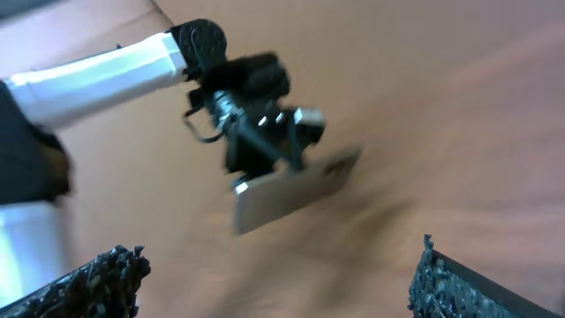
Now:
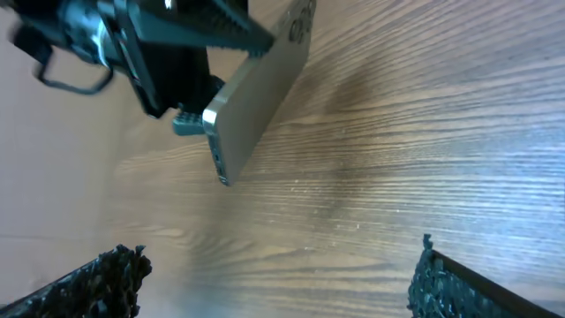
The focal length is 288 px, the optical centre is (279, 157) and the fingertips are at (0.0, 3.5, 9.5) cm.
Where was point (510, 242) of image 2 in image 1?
out of view
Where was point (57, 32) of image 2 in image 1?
[210, 104]
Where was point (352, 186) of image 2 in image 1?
[361, 274]
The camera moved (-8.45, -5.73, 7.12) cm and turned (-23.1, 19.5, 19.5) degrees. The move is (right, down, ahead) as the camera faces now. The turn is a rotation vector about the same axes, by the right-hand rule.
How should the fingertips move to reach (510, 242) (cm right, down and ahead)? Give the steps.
In image 1: out of view, so can't triangulate
Depth ≈ 20.6 cm
Right of the camera ≈ 16.8 cm
Down from the camera ≈ 6.1 cm
Offset = (right, down, depth) - fingertips = (16.8, 6.1, 20.6) - (0.0, 3.5, 9.5) = (16.8, 2.6, 11.1) cm
Between the fingers? no
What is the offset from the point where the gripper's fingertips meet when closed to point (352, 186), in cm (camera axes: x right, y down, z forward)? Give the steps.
In image 1: (361, 274)
Lens distortion: small
Without the rotation = (361, 274) rotated by (23.1, -19.5, -19.5) degrees = (271, 137)
Disparity in x = 271 - 352 = -81 px
Pixels from centre = 271 - 279 = -8 px
Depth = (focal length · move right - pixels from centre · move ahead) / disparity = (288 · (-8.45) - (-8) · 7.12) / (-81) = (-2433.6 - (-56.96)) / (-81) = -2376.64 / (-81) = 29.3 cm
Right of the camera = (x - centre x) · depth / focal length = (352 - 279) · 29.3 / 288 = 7.4 cm
Down from the camera = (y - centre y) · depth / focal length = (186 - 157) · 29.3 / 288 = 3.0 cm
Offset = (right, down, depth) - fingertips = (7.4, 3.0, 29.3) - (0.0, 3.5, 9.5) = (7.4, -0.5, 19.8) cm
Between the fingers? no
